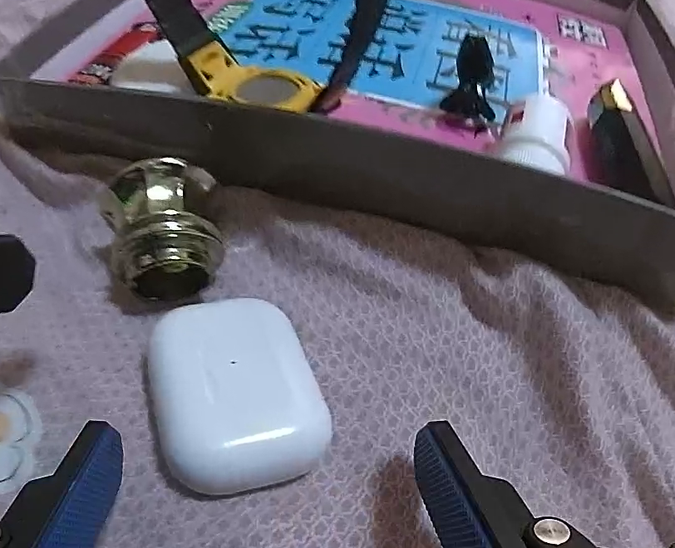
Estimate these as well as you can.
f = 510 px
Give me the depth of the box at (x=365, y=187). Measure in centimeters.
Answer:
around 16.2 centimeters
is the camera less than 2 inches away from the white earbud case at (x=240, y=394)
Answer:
no
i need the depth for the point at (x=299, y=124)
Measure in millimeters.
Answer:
around 148 millimeters
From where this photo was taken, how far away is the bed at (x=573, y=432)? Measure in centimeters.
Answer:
around 13.2 centimeters
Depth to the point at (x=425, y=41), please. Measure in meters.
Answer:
around 0.234 meters
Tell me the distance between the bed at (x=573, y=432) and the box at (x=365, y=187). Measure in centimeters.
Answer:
around 9.8 centimeters
